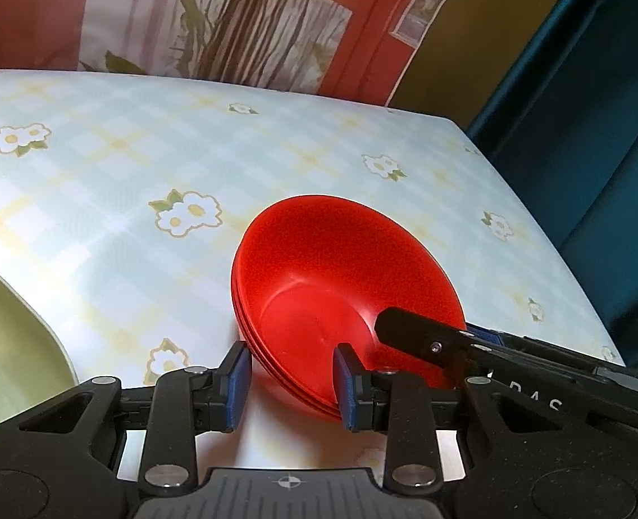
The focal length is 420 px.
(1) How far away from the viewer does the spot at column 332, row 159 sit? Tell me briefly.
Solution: About 34.4 centimetres.
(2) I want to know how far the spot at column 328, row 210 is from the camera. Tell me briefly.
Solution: 21.2 centimetres from the camera.
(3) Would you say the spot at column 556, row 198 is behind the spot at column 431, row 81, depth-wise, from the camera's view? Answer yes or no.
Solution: no
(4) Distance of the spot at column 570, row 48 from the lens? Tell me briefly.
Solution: Roughly 48.7 centimetres from the viewpoint.
